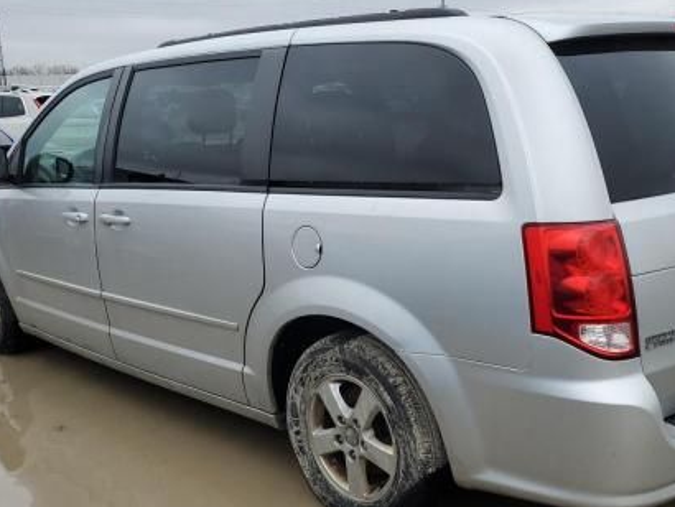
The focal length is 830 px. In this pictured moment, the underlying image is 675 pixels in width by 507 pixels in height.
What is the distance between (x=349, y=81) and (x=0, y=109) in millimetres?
17331

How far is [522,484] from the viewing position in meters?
2.41

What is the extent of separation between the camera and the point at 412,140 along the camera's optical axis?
104 inches

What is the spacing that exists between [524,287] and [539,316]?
9cm

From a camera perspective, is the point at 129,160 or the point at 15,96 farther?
the point at 15,96

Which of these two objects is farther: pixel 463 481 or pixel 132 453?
pixel 132 453

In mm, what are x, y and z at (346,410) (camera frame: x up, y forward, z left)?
(-545, 2865, -32)

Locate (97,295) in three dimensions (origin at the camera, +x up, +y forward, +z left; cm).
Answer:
(-20, 399, 113)

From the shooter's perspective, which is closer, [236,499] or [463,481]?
[463,481]

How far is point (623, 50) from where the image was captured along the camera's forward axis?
2.63 m

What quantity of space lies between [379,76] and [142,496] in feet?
6.25

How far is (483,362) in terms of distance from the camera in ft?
7.78

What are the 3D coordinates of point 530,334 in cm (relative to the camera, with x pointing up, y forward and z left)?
(-22, 226, -53)

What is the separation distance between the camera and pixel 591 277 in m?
2.21

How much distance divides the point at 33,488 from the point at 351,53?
7.26ft

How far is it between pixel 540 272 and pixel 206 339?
1.60 meters

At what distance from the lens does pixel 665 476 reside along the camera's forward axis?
2265mm

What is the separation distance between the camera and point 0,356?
17.3ft

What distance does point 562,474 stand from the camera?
2314mm

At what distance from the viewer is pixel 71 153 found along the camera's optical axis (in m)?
4.18

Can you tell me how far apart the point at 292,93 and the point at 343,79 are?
249 millimetres

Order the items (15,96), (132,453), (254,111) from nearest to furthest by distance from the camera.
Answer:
1. (254,111)
2. (132,453)
3. (15,96)

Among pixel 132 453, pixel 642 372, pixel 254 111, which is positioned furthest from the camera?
pixel 132 453
